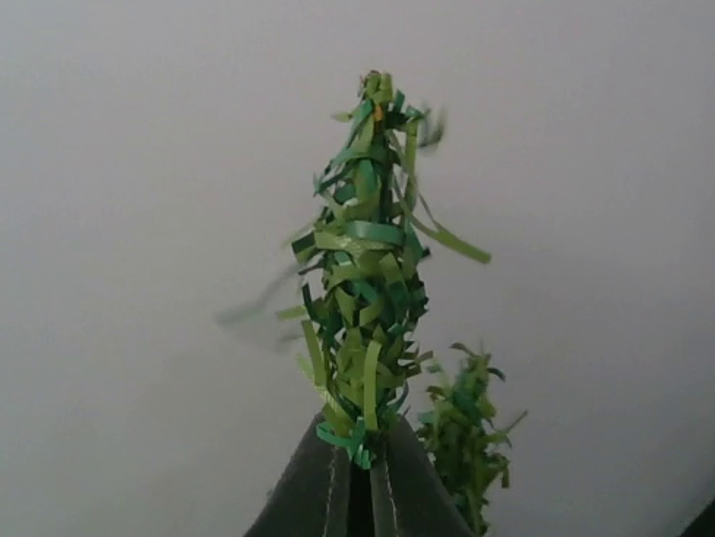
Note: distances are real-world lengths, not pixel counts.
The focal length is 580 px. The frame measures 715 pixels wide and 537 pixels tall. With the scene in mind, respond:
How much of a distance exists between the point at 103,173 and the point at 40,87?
0.033 metres

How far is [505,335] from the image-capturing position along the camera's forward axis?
1.127ft

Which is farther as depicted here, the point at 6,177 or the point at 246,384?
the point at 246,384

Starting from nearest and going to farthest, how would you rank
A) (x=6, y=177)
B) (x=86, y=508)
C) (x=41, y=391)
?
(x=6, y=177) < (x=41, y=391) < (x=86, y=508)

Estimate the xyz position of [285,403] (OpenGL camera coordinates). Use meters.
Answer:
(-0.033, -0.062, -0.268)

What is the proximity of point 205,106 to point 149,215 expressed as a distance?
4.5cm

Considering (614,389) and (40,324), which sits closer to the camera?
(40,324)

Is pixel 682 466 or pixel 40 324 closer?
pixel 40 324

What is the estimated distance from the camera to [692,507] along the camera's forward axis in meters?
0.595

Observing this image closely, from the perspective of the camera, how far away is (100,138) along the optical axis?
0.193m

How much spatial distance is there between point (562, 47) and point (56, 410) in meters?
0.293

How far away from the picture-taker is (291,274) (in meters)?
0.250

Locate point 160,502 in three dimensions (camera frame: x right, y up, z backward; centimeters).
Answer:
(-8.4, -9.9, -24.7)

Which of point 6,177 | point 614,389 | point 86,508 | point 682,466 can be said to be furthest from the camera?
point 682,466

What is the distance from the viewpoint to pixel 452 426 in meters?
0.118

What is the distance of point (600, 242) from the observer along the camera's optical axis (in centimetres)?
37.2

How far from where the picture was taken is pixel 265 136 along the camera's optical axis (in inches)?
8.89

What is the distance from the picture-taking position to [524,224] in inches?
12.79

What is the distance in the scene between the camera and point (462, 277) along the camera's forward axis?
1.015ft

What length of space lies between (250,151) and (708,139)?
35.8cm

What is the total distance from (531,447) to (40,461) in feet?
0.984

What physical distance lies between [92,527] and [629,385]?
1.255 feet

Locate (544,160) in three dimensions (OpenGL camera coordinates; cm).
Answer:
(10.5, 6.1, -32.0)
